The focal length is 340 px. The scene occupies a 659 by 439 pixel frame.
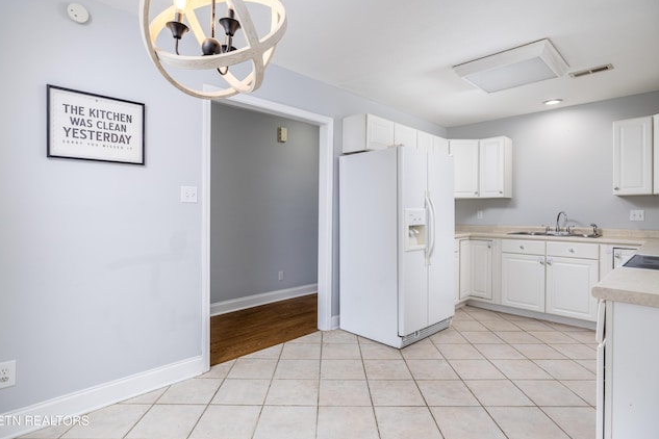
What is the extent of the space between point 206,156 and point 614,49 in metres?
3.06

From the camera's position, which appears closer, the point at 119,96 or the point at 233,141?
the point at 119,96

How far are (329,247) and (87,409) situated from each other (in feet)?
6.82

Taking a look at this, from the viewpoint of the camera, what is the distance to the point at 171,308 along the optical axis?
7.34 feet

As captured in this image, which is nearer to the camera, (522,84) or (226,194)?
(522,84)

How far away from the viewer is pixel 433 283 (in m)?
3.11

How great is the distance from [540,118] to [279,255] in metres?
3.60

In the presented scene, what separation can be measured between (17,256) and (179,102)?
49.5 inches

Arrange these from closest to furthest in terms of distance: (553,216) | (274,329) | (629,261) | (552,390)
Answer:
(629,261) → (552,390) → (274,329) → (553,216)

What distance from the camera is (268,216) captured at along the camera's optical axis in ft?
14.0

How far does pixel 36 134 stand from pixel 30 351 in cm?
113

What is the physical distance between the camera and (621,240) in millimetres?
3085

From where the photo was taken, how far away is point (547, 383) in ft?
7.44

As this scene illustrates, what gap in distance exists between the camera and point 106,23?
1.96m

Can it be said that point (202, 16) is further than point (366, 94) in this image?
No

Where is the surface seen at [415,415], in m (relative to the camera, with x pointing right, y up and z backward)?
(0.49, -1.10, -1.91)

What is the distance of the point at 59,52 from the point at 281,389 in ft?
7.64

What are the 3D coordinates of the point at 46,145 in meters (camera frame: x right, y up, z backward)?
(-1.50, 0.39, -1.79)

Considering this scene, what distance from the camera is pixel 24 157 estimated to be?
1732 mm

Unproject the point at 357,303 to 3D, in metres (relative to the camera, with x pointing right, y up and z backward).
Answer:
(0.26, -0.78, -3.15)

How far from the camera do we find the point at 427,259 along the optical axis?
9.90 ft

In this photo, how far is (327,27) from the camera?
2.23 m

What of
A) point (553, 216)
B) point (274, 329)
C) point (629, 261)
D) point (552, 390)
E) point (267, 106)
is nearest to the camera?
point (629, 261)
